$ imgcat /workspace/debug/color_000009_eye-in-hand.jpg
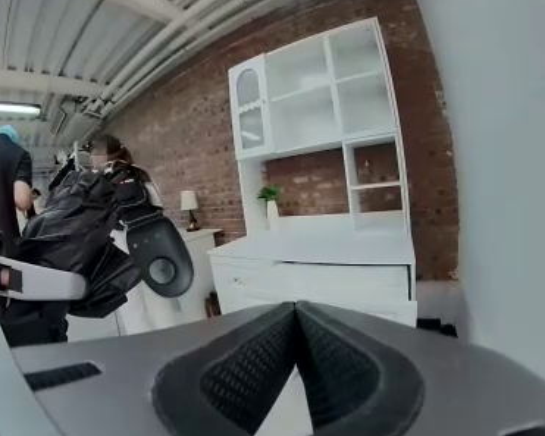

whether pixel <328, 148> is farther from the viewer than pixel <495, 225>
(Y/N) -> Y.
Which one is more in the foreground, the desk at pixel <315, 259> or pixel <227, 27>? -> The desk at pixel <315, 259>.
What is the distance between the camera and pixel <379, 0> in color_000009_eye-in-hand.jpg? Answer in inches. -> About 39in.
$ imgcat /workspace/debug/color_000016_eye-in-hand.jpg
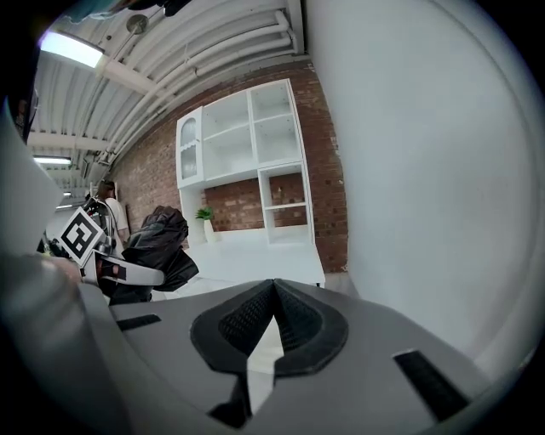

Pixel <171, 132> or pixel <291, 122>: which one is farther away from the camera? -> Pixel <171, 132>.
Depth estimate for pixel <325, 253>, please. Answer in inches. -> About 42in.
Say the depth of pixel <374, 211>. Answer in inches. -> About 22in.
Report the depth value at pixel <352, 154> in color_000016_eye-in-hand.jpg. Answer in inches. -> About 28in.
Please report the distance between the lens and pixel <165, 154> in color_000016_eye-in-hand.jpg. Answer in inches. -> About 51in.
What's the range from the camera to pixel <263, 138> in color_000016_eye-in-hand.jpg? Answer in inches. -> About 36in.
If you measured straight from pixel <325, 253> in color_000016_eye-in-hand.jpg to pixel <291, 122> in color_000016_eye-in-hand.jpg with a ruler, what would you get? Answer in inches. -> About 42in.
